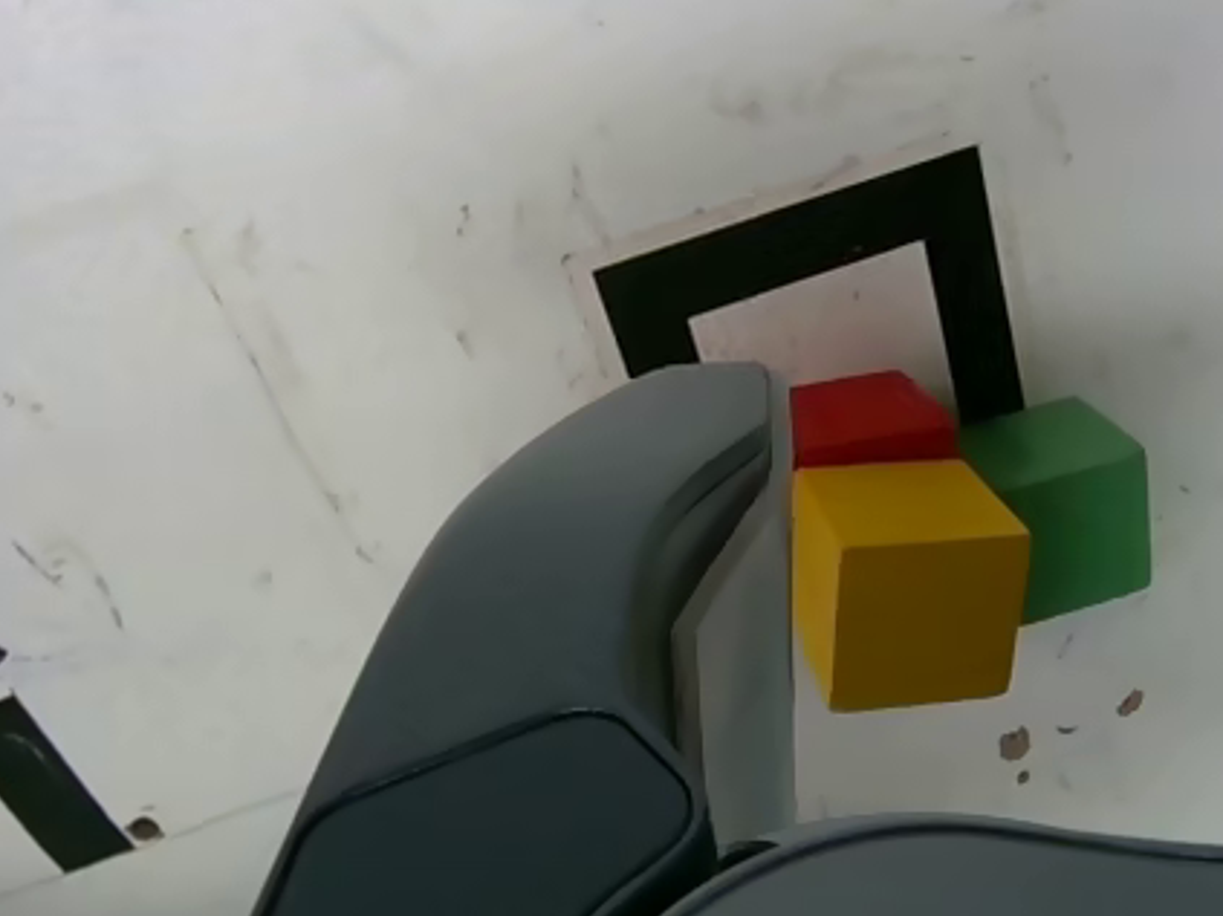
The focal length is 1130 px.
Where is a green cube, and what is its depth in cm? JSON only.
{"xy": [1056, 460], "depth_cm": 27.5}
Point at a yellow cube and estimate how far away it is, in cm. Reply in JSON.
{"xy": [909, 573], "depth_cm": 22.3}
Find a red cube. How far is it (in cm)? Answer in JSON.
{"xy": [877, 417], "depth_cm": 26.3}
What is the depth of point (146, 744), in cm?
29.4
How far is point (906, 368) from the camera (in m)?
0.29
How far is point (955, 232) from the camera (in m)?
0.28
